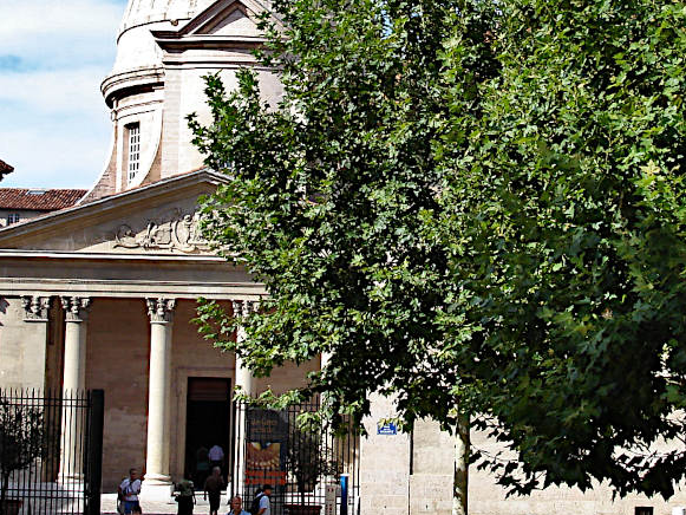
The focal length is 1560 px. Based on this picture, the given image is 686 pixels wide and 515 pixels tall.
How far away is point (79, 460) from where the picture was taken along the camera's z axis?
1751 inches

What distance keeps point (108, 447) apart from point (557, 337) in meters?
37.3

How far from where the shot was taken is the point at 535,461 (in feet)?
42.5

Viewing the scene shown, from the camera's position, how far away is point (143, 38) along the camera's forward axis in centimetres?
5885

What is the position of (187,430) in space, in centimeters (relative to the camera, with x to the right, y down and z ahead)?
(-478, 530, 4866)

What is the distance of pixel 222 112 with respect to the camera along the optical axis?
67.3 ft

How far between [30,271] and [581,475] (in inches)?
1310

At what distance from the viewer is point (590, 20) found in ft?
43.1

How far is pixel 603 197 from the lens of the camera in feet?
40.7

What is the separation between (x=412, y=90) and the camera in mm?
20194

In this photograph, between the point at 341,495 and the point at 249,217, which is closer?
the point at 249,217

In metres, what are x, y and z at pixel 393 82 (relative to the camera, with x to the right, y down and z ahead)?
(0.67, -2.30, 20.43)

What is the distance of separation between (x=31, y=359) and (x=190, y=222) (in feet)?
22.3

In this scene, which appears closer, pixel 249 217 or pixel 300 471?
pixel 249 217

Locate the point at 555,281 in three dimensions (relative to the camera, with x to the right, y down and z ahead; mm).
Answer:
(1735, 198, 12710)

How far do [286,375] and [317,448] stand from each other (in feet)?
48.4

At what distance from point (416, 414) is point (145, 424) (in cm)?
2978

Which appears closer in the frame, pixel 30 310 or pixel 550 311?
pixel 550 311

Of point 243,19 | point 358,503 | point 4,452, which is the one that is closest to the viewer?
point 358,503

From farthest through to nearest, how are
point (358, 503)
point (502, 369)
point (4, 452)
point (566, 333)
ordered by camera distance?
point (4, 452) → point (358, 503) → point (502, 369) → point (566, 333)

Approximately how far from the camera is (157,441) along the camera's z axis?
4425cm

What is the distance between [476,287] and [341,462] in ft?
71.1

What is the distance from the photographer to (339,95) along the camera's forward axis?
20.4 meters
